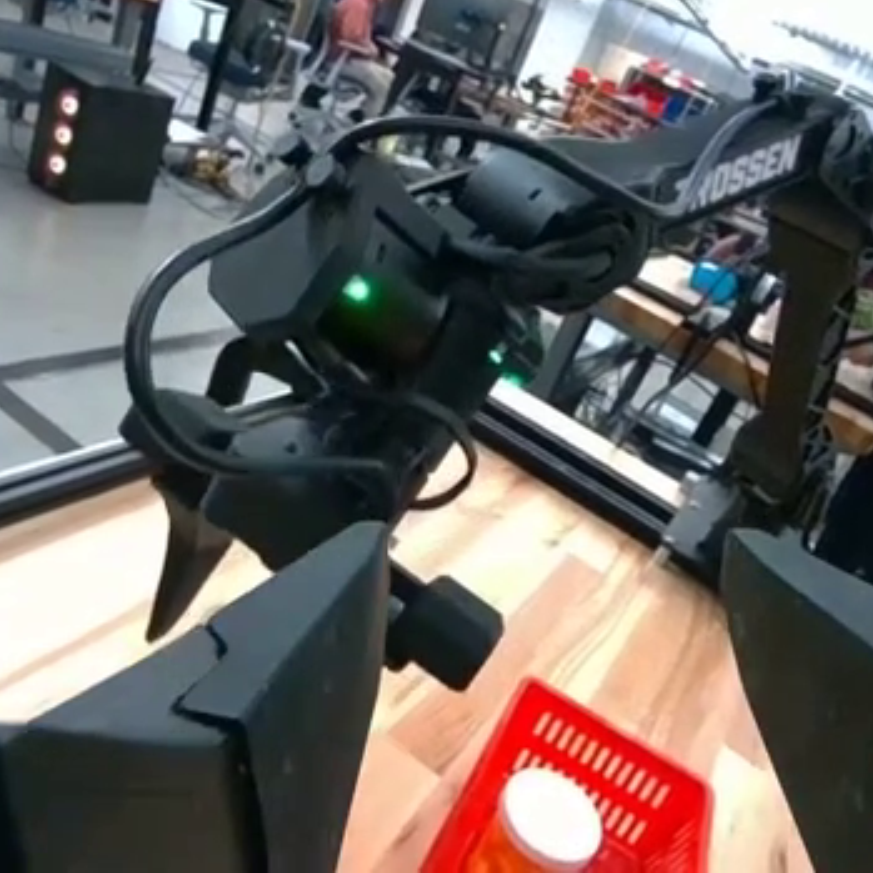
Can you confirm the red basket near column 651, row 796 lies to the right of the end effector? Answer yes or no. Answer: Yes
In its own camera frame, must the tool tip rise or drop to point straight at the red basket? Answer: I'd say down.
Project the fingertip-to-white cap vector onto the approach axis: how long is it in meters? Answer: Something like 0.174 m.
